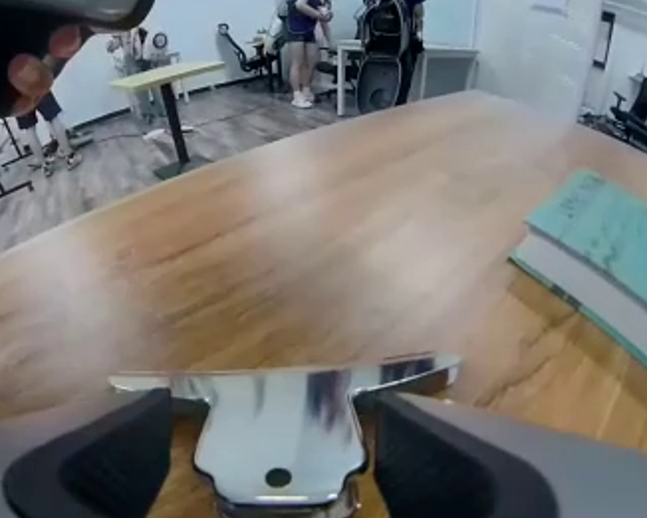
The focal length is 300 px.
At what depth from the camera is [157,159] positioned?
2.18m

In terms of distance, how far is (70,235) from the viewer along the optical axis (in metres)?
0.23

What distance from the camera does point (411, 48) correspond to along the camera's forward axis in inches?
71.70

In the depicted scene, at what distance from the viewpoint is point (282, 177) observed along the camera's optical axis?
30.2 centimetres

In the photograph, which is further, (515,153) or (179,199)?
(515,153)

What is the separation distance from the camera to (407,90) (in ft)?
6.54

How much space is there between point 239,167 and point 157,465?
0.31 meters

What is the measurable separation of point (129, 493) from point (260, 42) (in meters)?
5.00

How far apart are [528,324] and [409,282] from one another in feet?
0.26

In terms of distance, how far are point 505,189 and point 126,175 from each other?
8.287 feet

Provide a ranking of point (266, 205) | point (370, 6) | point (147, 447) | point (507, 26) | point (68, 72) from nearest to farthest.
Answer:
1. point (147, 447)
2. point (266, 205)
3. point (370, 6)
4. point (507, 26)
5. point (68, 72)

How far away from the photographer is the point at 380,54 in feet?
6.00

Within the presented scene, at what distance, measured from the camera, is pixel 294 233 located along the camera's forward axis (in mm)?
233

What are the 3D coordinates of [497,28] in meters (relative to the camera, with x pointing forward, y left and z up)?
(2.196, -1.687, 2.050)

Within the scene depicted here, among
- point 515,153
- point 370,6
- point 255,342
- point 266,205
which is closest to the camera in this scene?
point 255,342

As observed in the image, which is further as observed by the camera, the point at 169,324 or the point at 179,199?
the point at 179,199

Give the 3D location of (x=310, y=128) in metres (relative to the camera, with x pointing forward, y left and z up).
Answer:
(2.671, 0.094, 1.235)

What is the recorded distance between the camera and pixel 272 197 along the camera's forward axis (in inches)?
10.75

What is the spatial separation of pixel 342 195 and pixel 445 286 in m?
0.13

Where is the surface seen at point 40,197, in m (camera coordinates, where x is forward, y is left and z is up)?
(1.778, 2.352, 0.518)

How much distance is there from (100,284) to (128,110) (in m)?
4.59

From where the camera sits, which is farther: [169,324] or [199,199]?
[199,199]

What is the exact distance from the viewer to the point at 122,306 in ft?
0.56
